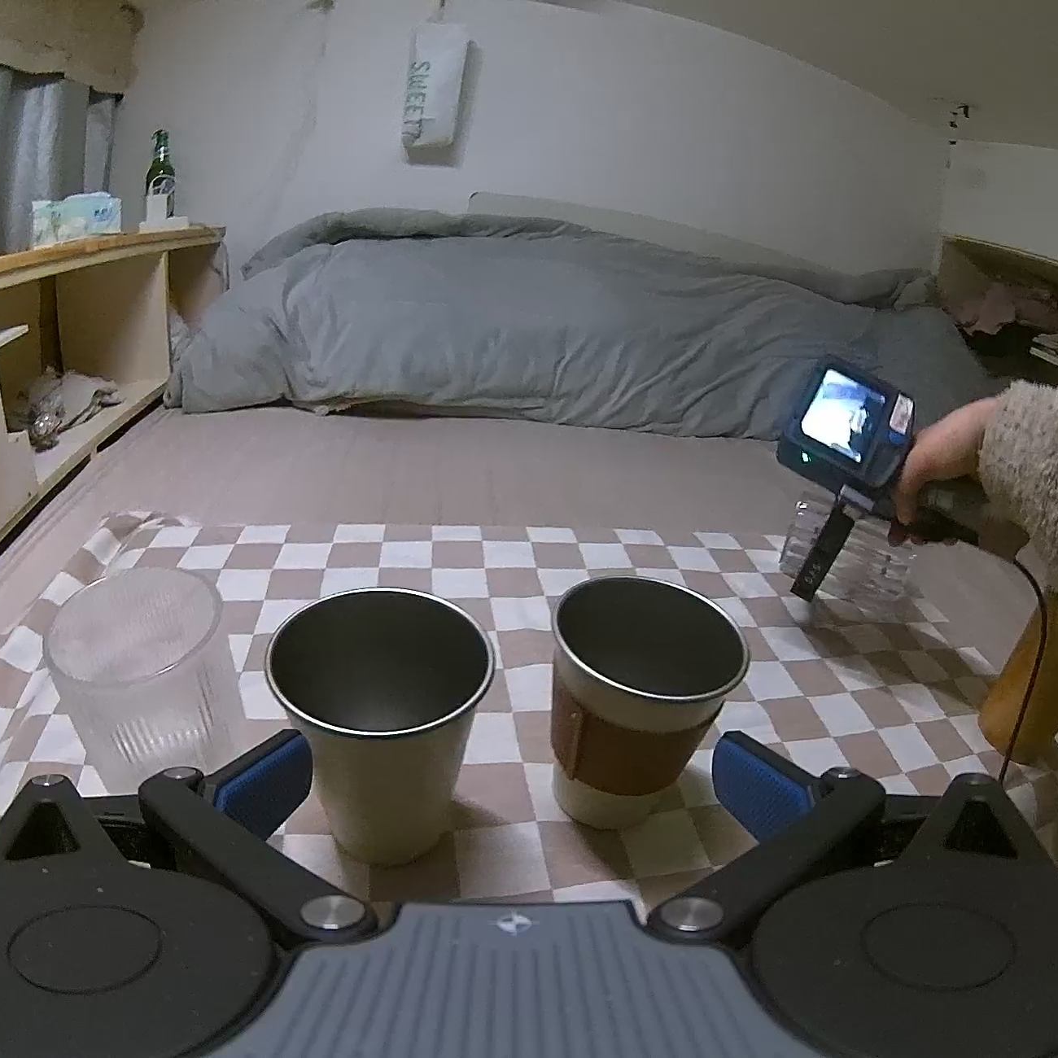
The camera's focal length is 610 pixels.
If the checkered cloth @ (881, 696) were slid straight up to the top edge of the photo, would it still be in the left half?
Answer:
no
Suppose you trimmed away the right half of the picture. Would most of the checkered cloth @ (881, 696) remain?
Answer:
no
